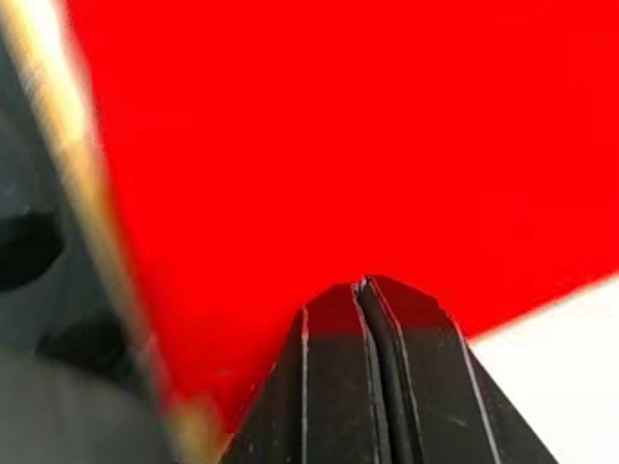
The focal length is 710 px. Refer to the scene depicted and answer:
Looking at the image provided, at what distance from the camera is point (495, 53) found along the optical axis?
0.388ft

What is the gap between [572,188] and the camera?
111 mm

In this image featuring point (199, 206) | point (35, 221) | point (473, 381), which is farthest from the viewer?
point (35, 221)

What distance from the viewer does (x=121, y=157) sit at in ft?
0.35

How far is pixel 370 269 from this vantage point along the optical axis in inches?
4.06

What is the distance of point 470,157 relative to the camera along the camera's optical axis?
0.11 m

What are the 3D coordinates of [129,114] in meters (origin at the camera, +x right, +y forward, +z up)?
(-0.028, 0.111, 0.018)

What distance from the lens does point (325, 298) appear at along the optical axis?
86mm

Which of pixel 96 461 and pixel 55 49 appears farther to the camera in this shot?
pixel 96 461

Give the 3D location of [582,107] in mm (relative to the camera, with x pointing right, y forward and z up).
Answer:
(45, 116, 21)

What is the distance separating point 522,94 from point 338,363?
65 millimetres

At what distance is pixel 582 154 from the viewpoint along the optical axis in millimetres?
113

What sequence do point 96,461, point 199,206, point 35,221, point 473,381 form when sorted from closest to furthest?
point 473,381
point 199,206
point 96,461
point 35,221

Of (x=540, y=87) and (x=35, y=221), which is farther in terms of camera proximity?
(x=35, y=221)

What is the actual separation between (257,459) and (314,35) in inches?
2.99

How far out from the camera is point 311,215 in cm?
10.6

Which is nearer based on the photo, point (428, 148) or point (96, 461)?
point (428, 148)

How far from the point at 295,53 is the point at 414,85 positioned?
0.79 inches

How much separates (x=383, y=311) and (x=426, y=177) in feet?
0.12

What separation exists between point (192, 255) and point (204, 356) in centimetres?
1.5

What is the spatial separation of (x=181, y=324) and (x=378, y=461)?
4.4 cm

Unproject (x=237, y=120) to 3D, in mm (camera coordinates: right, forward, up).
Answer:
(-11, 111, 18)

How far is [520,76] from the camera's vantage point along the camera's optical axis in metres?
0.12
